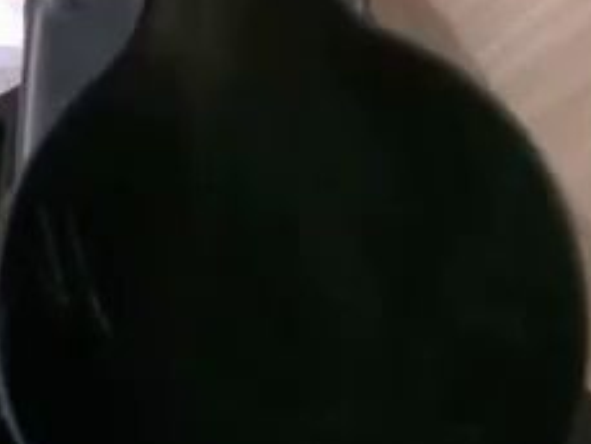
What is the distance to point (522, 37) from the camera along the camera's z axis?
50.9cm

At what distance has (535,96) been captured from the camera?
1.702 feet

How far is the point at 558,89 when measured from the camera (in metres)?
0.51

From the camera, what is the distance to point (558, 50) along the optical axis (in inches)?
19.61

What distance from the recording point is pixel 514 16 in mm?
507
